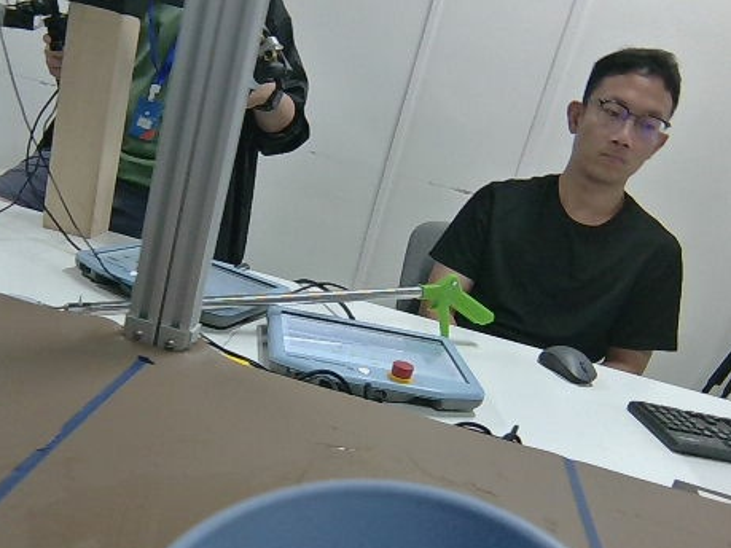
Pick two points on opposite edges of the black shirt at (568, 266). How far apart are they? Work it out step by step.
Physical span ≈ 48.9 cm
Edge pixels: (443, 235), (679, 294)
Span in the image = √((679 − 443)² + (294 − 235)²) = 243 px
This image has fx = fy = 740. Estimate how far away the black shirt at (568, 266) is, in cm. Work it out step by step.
Depth = focal length × physical span ÷ span in the image = 740 × 48.9 ÷ 243 = 148.9 cm
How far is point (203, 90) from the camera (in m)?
0.62
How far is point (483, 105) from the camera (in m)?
2.43
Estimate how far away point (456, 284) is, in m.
1.22
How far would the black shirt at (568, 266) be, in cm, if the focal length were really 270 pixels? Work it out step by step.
Depth = focal length × physical span ÷ span in the image = 270 × 48.9 ÷ 243 = 54.3 cm
